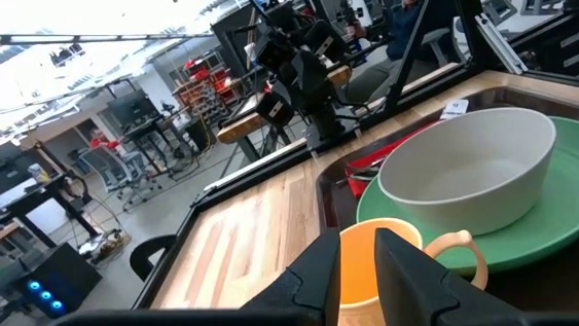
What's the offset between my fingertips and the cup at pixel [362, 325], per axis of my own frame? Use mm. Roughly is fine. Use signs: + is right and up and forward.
[9, -95, 68]
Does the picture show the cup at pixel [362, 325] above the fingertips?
no
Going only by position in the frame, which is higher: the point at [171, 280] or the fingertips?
the fingertips
